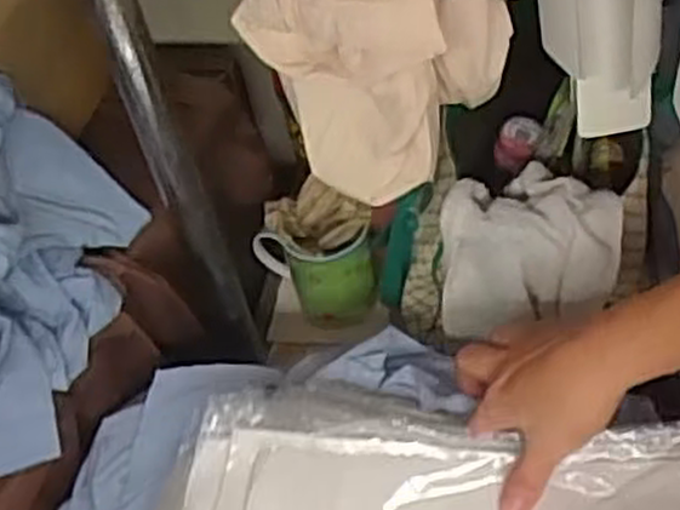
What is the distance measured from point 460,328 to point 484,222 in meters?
0.125

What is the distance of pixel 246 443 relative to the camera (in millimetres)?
595

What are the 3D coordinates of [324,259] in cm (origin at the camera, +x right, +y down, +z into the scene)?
(-1.1, 0.2, 81.9)

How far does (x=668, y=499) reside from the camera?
522 mm

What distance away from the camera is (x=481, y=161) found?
83.2 cm

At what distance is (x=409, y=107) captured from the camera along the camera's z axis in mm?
515

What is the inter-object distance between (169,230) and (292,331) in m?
0.185

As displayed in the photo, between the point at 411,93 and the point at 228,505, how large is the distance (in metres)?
0.264

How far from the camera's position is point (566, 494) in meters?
0.542

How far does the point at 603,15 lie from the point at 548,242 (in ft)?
0.586

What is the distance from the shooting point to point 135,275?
28.59 inches

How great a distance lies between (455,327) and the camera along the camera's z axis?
2.413ft

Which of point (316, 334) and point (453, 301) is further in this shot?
point (316, 334)

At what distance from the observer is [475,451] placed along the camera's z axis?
566 millimetres

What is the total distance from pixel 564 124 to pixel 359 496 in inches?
15.08

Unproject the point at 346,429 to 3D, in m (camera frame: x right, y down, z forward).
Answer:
(0.006, 0.105, 0.592)

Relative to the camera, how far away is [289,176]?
3.709ft

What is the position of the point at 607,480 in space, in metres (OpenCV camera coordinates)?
(0.154, 0.128, 0.538)

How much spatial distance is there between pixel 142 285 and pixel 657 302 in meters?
0.410
